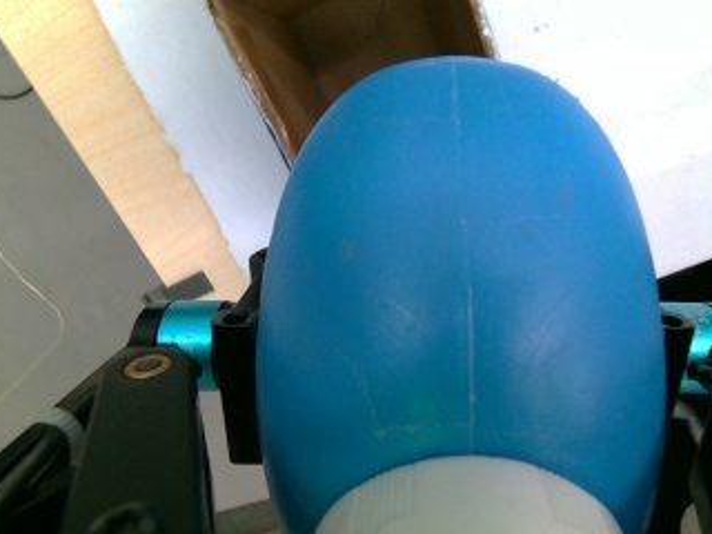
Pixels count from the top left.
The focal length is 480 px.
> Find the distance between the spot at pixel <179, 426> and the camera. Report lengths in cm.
6.4 cm from the camera.
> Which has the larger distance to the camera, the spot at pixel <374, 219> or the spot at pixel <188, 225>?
It would be the spot at pixel <188, 225>.
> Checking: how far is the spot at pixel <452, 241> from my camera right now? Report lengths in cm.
It's 6.9 cm away.
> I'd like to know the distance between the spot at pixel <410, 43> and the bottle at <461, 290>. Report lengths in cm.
They're about 31.7 cm apart.
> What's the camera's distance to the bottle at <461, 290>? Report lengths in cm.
Roughly 6.7 cm.
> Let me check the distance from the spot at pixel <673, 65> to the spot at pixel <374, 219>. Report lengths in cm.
I'd say 36.2 cm.
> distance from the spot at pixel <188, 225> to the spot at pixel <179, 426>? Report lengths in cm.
About 36.6 cm.
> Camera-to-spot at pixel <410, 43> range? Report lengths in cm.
33.9 cm from the camera.
